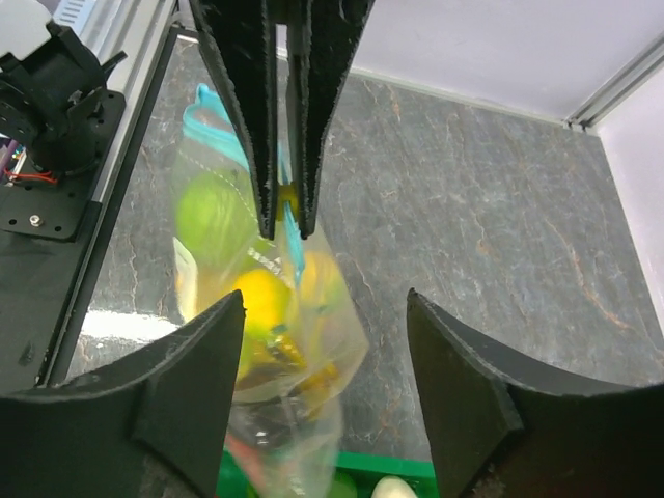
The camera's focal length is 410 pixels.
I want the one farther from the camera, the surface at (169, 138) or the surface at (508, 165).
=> the surface at (508, 165)
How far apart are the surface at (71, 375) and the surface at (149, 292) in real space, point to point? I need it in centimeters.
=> 9.8 centimetres
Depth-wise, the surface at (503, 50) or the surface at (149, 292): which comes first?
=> the surface at (149, 292)
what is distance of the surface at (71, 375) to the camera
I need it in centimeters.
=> 35.8 centimetres
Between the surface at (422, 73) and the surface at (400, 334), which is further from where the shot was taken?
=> the surface at (422, 73)
